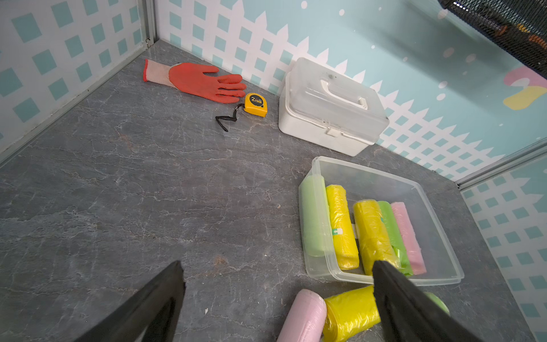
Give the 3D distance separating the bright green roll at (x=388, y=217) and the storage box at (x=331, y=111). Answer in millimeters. 255 millimeters.
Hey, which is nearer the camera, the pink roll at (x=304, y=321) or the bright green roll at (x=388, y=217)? The pink roll.
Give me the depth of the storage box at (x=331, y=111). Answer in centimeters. 43.8 centimeters.
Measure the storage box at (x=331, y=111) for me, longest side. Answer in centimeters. 26.9 centimeters.
